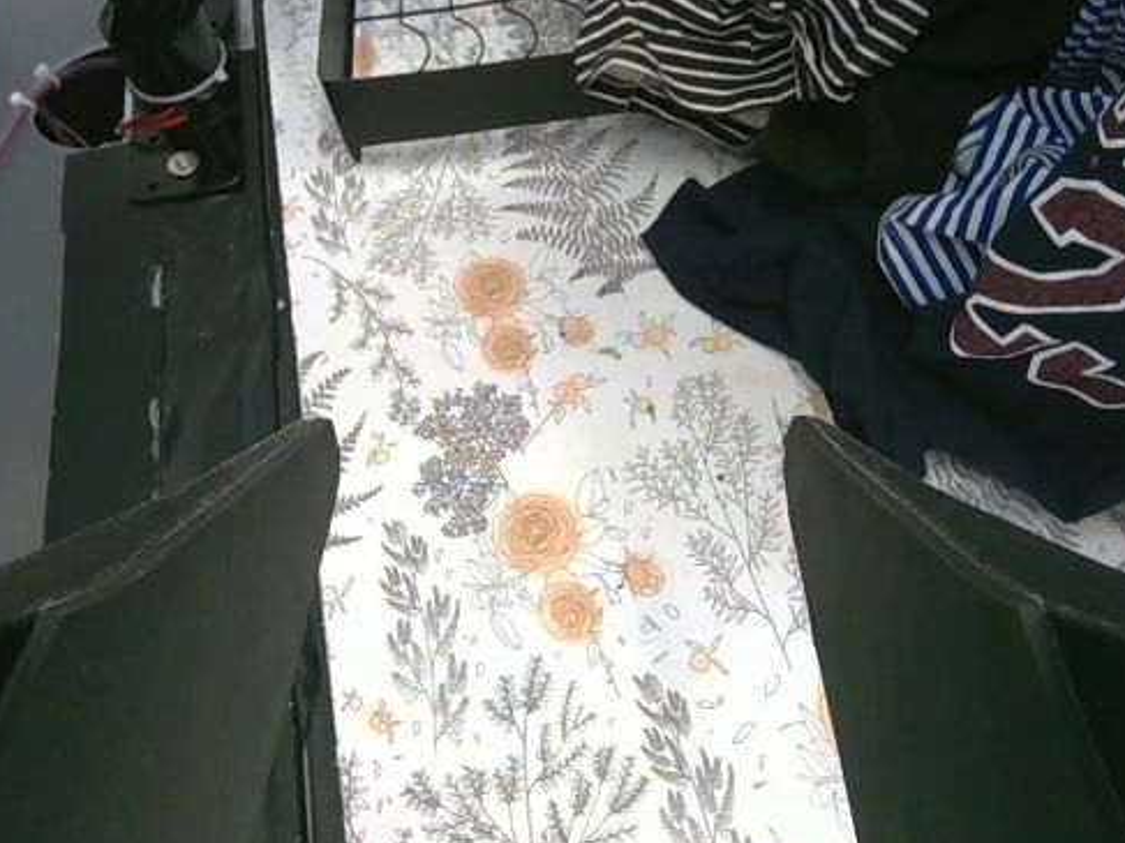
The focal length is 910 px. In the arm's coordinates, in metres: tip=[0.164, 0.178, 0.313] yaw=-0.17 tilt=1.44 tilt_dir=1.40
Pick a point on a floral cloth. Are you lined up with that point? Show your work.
Floral cloth: pixel (574, 659)
Going straight down, the gripper lands at: (571, 728)
Offset right in the image ≈ 0.001 m
Offset up in the image ≈ 0.031 m
Image right, in the arm's axes = (cos(yaw), sin(yaw)) = (cos(-0.17), sin(-0.17)) = (0.986, -0.169)
Image up, in the arm's axes = (-sin(yaw), cos(yaw)) = (0.169, 0.986)
Move = offset right × image right + offset up × image up = 0.001 × (0.986, -0.169) + 0.031 × (0.169, 0.986) = (0.006, 0.030) m
Goal = tip + move = (0.164, 0.178) + (0.006, 0.030) = (0.170, 0.208) m
Distance to move = √(0.006² + 0.030²) = 0.031 m
Lined up (within 0.02 m)? 0.031 ≥ 0.02, so no
